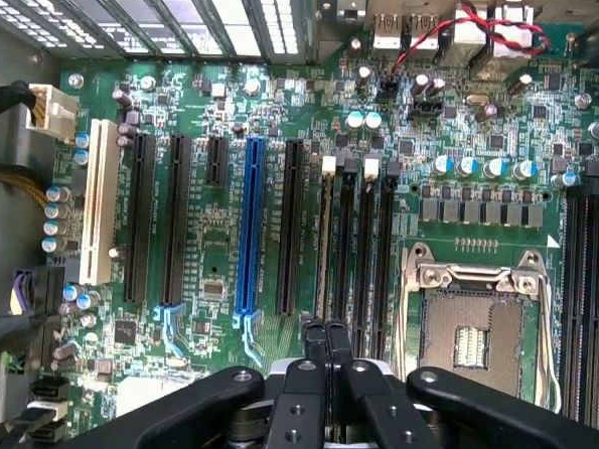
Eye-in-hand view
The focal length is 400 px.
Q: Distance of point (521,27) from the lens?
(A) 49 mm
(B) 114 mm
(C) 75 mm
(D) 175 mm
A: D
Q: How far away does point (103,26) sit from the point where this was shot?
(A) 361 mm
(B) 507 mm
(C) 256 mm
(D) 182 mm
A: D
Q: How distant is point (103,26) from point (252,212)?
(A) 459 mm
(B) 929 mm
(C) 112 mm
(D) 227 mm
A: C
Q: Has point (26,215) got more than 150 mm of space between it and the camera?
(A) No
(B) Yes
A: B
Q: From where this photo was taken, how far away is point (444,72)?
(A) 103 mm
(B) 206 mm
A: B
